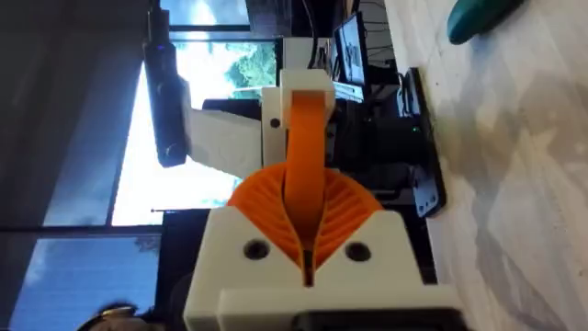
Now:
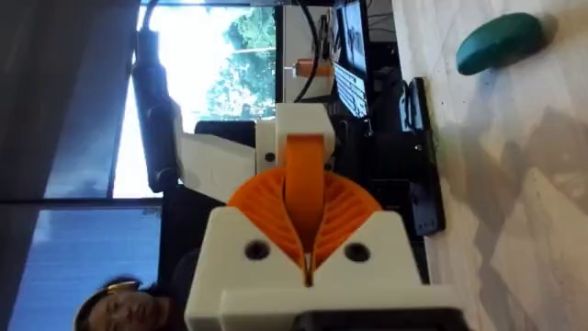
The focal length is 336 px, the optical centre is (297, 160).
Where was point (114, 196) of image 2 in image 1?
[113, 223]
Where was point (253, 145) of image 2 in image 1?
[259, 118]
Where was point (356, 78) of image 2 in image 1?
[355, 88]
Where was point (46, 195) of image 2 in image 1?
[45, 223]
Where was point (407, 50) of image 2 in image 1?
[402, 46]
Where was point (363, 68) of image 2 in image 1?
[361, 80]
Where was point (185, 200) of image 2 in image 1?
[185, 224]
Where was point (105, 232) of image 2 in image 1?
[102, 260]
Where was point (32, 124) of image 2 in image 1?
[36, 153]
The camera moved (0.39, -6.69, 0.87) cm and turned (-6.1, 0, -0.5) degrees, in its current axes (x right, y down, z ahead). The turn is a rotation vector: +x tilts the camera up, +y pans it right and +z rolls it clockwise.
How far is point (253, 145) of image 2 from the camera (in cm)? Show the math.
In image 1: (259, 118)
Lens distortion: small
Corrected for the turn = (259, 118) rotated by (6.1, 0, 0.5) degrees = (259, 81)
Parallax in y = 81 - 145 = -64 px
Pixels from centre = 81 - 160 = -79 px
Depth = (focal length * move down - pixels from centre * move ahead) / parallax = (336 * (-6.69) - (-79) * 0.87) / (-64) = (-2247.84 - (-68.73)) / (-64) = -2179.11 / (-64) = 34.0 cm
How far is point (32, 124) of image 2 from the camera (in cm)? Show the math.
In image 1: (36, 153)
Lens distortion: small
Corrected for the turn = (36, 153) rotated by (6.1, 0, 0.5) degrees = (34, 115)
Parallax in y = 115 - 124 = -9 px, too small to triangulate
Estimated depth ~ 228.2 cm
